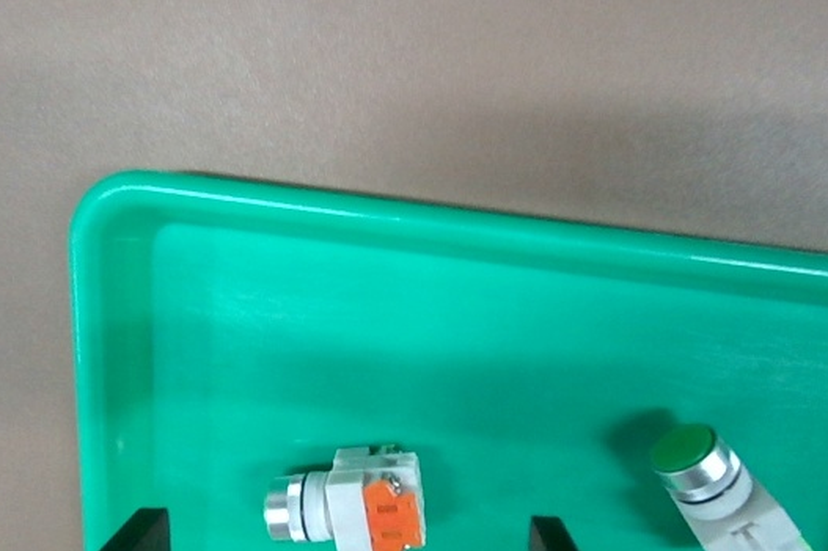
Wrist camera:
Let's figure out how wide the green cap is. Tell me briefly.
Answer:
2.4 cm
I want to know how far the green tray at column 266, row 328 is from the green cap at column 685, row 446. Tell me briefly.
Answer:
About 16.5 cm apart.
